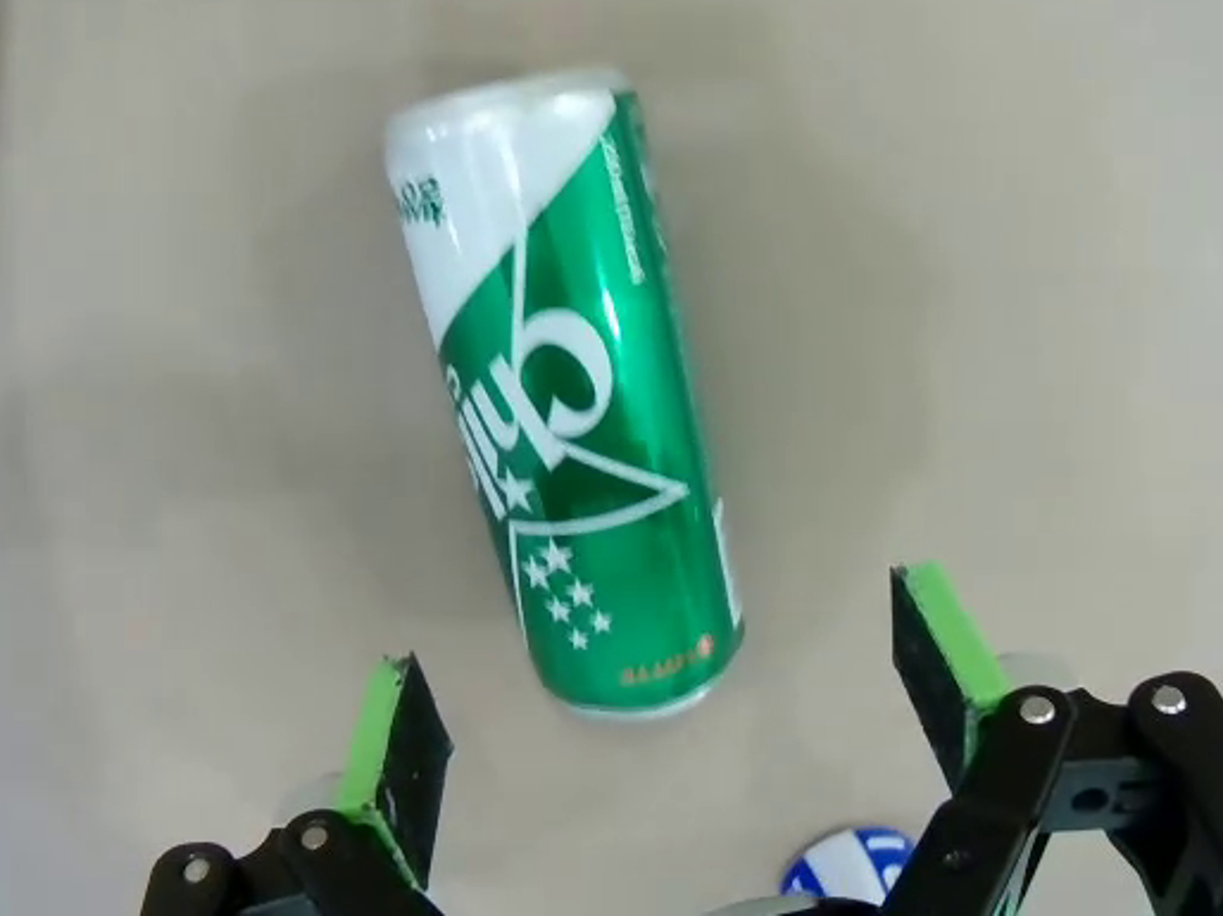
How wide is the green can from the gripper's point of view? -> 4.6 cm
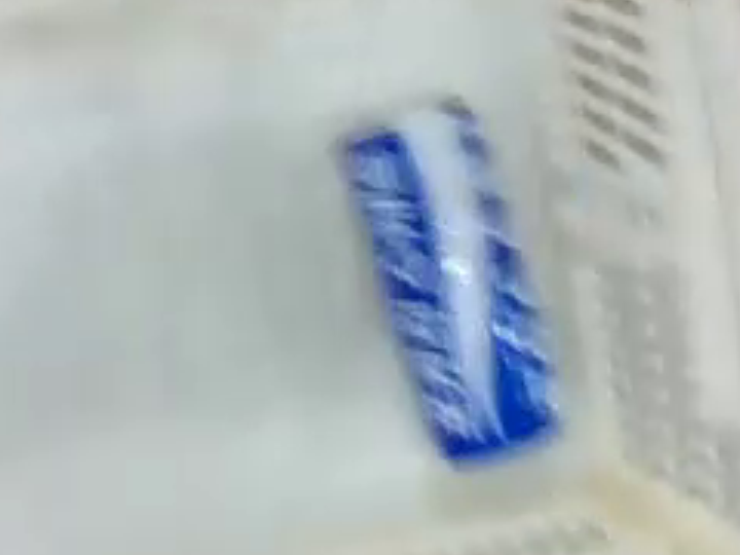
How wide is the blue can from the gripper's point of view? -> 5.7 cm
